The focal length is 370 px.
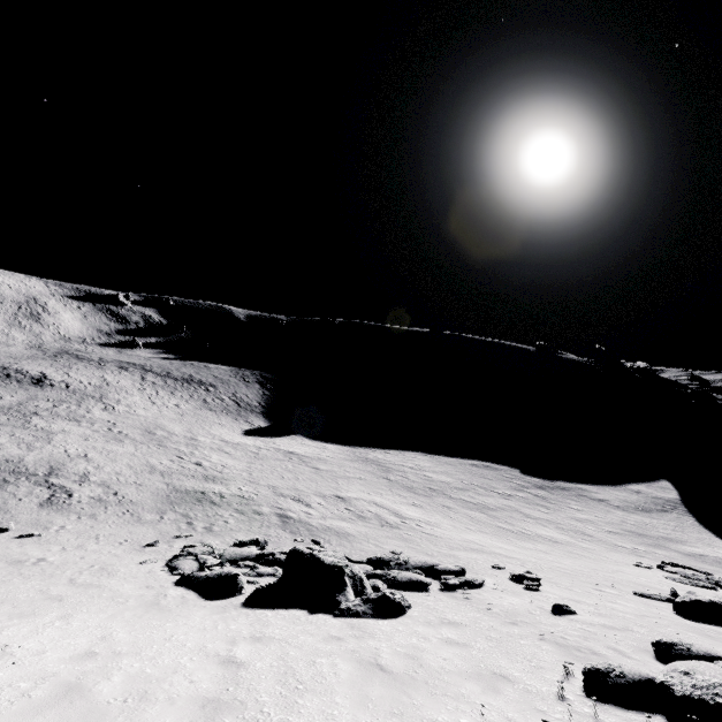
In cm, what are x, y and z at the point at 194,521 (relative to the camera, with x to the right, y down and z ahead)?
(-835, 807, 1829)

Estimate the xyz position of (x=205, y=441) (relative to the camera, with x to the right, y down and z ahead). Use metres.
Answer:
(-15.94, 8.41, 37.61)

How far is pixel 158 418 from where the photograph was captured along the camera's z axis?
42964 mm

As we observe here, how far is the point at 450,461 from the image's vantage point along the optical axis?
151ft

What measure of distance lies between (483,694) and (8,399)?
159 ft

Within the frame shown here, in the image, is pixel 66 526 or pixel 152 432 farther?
pixel 152 432

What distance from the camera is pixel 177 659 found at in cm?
591

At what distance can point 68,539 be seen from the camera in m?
14.3

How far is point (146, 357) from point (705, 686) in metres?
88.6

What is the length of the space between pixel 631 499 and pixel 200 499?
139 ft

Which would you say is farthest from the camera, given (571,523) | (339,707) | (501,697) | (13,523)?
(571,523)

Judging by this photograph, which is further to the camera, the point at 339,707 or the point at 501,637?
the point at 501,637

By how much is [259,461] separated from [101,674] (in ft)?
93.7

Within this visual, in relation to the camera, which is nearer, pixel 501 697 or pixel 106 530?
pixel 501 697

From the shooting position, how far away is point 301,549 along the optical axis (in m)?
10.6

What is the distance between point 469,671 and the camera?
6069 mm

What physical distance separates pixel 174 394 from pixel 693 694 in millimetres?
59857

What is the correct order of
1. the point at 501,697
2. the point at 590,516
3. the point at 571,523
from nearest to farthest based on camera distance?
the point at 501,697, the point at 571,523, the point at 590,516

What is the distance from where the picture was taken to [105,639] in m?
6.54

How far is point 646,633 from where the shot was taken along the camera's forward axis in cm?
805

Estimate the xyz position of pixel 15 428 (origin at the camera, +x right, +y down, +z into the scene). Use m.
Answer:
(-27.28, 5.48, 28.90)

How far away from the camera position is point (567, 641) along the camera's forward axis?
7.42 metres

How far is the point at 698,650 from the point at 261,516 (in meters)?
18.1
